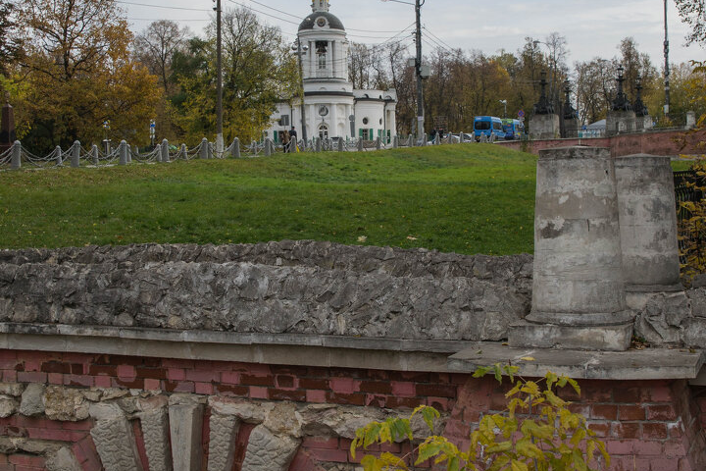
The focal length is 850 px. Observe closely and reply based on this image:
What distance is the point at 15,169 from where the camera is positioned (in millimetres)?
24197

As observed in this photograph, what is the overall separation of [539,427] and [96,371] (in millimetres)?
3246

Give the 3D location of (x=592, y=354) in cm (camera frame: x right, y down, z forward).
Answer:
(122, 60, 438)

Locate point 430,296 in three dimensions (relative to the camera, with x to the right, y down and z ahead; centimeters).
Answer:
(44, 35, 490)

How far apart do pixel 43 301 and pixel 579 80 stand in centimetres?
7359

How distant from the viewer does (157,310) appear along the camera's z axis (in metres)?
5.27

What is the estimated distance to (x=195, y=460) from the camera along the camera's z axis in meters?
5.31

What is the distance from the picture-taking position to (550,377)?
3795mm

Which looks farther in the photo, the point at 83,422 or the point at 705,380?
the point at 83,422

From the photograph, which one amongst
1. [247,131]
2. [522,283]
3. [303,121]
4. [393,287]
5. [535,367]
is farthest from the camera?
[303,121]

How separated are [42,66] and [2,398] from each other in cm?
3169

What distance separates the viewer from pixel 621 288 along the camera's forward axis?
4690 millimetres

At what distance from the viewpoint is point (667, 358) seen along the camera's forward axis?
415cm

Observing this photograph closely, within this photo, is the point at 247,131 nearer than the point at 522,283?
No

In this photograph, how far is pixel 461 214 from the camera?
16719mm

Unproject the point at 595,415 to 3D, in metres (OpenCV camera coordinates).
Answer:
(1.17, 0.86, 4.17)

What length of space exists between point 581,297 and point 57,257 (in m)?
5.37

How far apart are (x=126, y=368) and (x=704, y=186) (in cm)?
668

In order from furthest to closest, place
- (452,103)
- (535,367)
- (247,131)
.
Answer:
(452,103), (247,131), (535,367)

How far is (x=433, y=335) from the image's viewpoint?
4.72 meters

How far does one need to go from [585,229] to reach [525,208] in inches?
499

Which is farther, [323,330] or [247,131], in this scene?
[247,131]

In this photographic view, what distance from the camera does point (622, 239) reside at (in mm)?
6027
